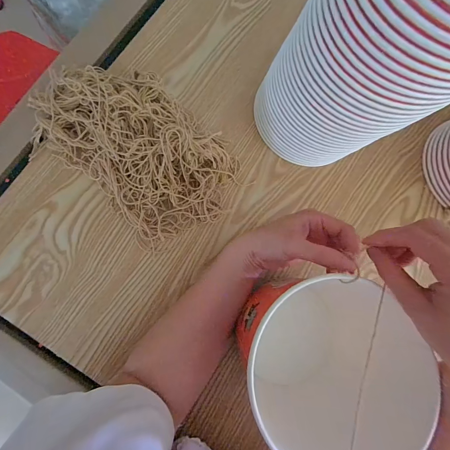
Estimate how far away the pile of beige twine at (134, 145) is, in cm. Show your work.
Endpoints: (50, 80), (220, 212)
Physical size ≈ 27.8 cm
Size in pixels = sqrt((220 - 50)^2 + (212 - 80)^2) = 215 px
Focal length ≈ 260 px
Depth = focal length * physical size / size in pixels = 260 * 27.8 / 215 = 33.6 cm
